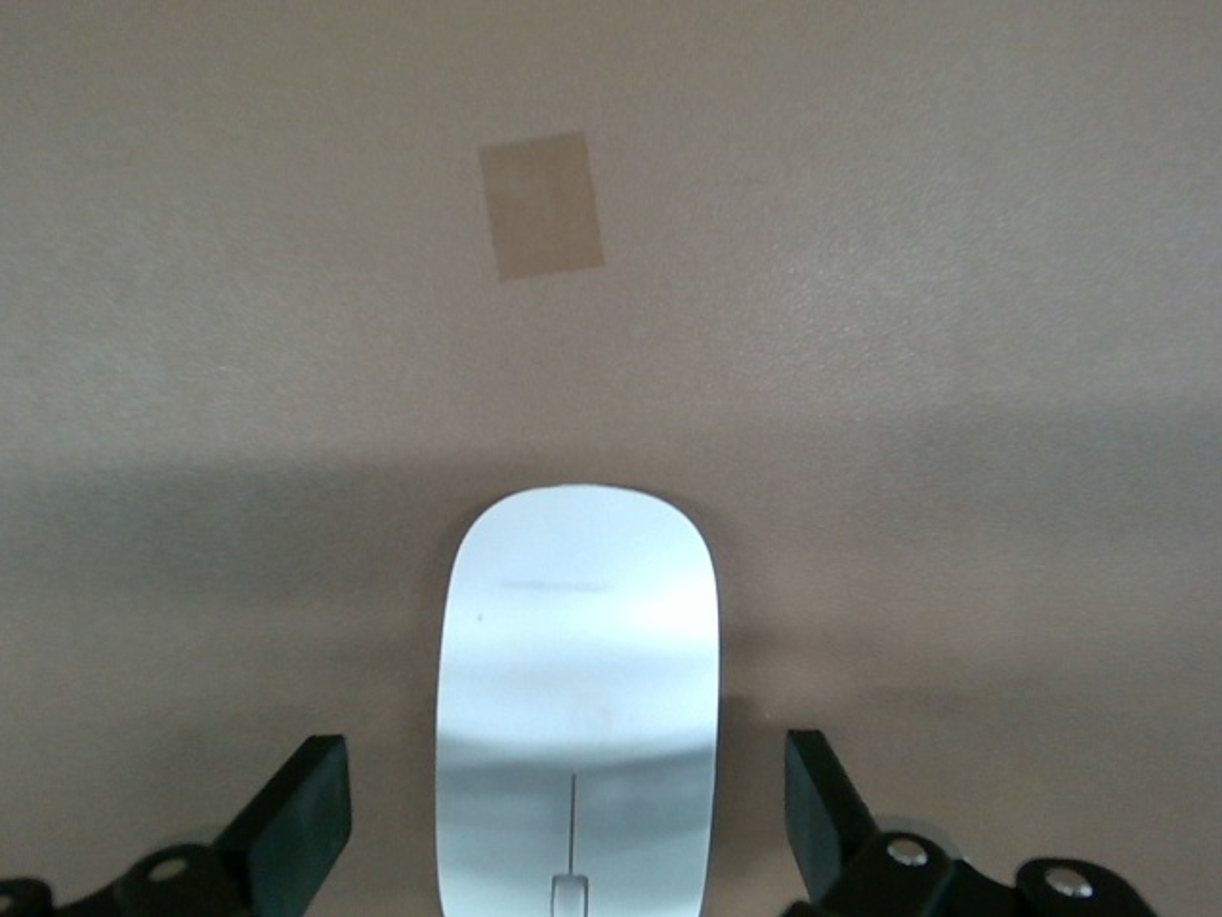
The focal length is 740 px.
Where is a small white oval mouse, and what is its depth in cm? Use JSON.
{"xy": [579, 635], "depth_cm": 15.3}
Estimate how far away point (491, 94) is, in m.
0.161
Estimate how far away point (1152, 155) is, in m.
0.163
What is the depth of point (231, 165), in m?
0.161
